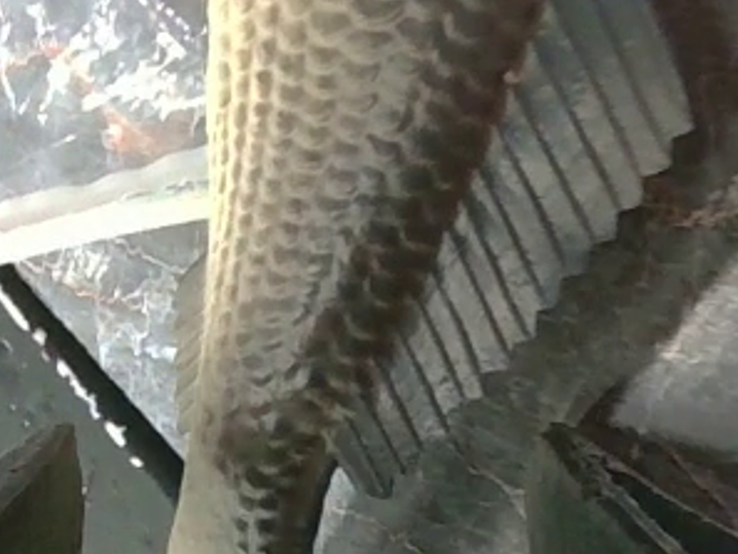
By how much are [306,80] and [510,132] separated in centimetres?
2.4

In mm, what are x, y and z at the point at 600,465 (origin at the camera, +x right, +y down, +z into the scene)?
(27, 22, 126)

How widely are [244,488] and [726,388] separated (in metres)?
0.064

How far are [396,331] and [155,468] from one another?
0.092 metres

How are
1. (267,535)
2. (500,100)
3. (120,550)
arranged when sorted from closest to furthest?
(500,100)
(267,535)
(120,550)

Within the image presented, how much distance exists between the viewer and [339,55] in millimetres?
123

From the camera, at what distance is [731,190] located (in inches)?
5.38

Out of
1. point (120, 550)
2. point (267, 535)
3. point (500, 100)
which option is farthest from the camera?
point (120, 550)

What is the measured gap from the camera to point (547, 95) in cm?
12.5

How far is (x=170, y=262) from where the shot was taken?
206 millimetres

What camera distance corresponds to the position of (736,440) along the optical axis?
137 mm

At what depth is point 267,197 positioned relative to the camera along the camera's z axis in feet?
0.434

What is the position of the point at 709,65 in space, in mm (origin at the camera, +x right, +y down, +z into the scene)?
(42, -26, 138)

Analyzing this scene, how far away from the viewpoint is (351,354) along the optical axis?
0.137 meters

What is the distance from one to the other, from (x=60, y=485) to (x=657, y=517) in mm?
72

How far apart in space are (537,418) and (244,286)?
4.7cm

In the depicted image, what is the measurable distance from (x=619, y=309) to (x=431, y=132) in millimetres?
40

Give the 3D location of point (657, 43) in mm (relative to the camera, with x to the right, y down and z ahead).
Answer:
(32, -26, 124)

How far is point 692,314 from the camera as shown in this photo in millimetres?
140

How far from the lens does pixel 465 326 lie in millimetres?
138

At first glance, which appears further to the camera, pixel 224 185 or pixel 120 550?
pixel 120 550

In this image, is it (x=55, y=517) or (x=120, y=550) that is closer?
(x=55, y=517)
